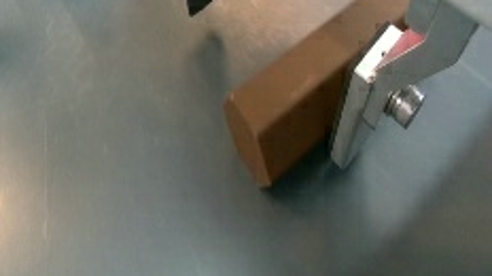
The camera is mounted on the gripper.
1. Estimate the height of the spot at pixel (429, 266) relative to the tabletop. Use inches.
0.0 inches
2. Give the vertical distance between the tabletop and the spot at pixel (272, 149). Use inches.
0.7 inches
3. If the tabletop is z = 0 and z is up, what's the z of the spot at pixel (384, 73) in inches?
1.5 inches
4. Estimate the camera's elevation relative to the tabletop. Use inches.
4.8 inches
